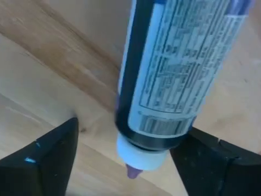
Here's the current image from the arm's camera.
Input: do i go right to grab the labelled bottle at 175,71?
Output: Yes
